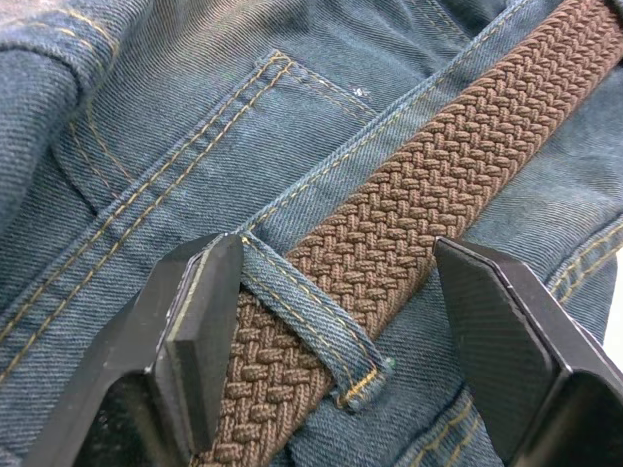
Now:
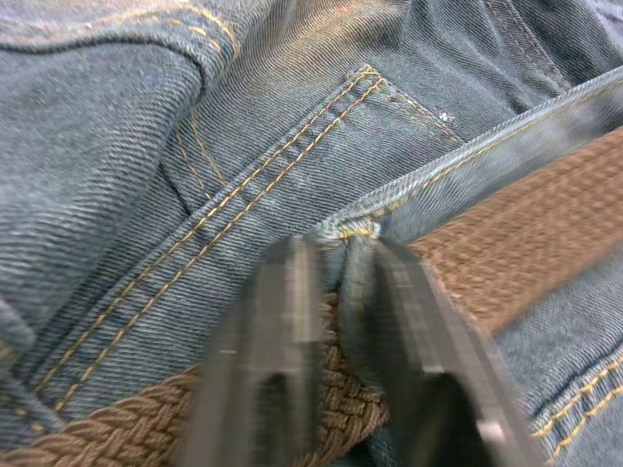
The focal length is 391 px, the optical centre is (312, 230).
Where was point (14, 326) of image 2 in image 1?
out of view
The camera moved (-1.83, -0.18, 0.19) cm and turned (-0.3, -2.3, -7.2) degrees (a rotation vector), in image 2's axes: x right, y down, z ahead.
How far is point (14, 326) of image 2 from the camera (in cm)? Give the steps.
Same point in image 1: out of view, so can't triangulate
Depth ≈ 6.5 cm
